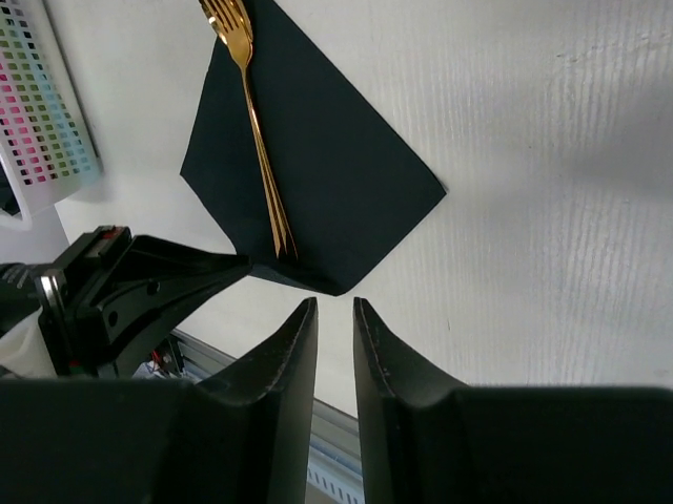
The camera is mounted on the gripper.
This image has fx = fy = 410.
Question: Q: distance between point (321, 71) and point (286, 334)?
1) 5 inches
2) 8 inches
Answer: 2)

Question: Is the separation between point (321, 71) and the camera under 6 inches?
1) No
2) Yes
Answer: 1)

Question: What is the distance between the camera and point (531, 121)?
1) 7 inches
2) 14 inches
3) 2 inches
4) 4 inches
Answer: 1)

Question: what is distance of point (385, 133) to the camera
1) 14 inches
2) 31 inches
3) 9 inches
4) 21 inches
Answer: 3)

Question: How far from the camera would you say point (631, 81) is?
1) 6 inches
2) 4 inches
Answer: 1)

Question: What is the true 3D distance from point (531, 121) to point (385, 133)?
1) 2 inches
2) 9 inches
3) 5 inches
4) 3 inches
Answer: 4)

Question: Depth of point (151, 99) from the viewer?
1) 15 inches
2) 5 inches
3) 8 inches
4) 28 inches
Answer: 1)

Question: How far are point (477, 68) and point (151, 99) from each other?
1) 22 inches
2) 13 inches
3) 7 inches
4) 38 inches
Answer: 2)

